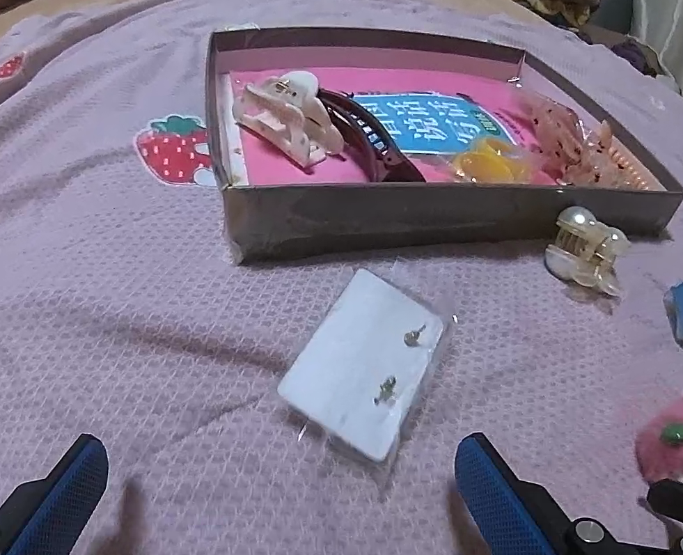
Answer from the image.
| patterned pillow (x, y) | can't see any patterned pillow |
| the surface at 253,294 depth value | 167 millimetres |
